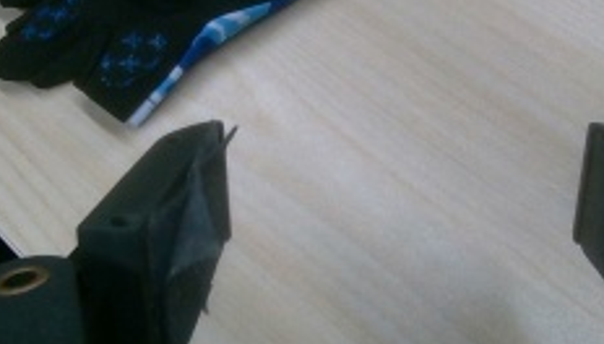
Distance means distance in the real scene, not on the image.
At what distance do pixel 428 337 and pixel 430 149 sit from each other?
0.149 feet

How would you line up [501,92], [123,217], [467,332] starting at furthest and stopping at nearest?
[501,92]
[467,332]
[123,217]

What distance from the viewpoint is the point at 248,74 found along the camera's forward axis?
15.6 cm

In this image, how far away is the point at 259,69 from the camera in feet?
0.514

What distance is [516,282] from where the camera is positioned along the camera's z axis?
0.421ft

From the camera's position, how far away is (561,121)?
143mm

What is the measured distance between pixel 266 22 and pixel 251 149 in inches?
1.61

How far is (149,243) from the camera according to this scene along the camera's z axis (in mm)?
68

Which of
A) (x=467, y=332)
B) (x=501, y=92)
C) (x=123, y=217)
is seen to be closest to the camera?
(x=123, y=217)

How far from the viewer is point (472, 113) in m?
0.146

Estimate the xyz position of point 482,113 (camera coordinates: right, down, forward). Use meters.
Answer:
(0.048, -0.016, 0.146)

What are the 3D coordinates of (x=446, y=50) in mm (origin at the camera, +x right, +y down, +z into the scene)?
(41, -34, 154)

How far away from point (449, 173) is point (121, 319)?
0.303ft

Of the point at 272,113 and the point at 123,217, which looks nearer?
the point at 123,217

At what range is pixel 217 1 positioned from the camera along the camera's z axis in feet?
0.525

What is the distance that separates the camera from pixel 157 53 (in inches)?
6.08

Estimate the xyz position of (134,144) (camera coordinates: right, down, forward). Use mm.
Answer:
(-43, -7, 151)

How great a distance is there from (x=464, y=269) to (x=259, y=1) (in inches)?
3.63

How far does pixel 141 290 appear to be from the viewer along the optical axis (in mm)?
69

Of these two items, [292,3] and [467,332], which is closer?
[467,332]

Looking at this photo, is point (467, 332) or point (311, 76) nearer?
point (467, 332)

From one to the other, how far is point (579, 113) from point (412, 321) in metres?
0.071
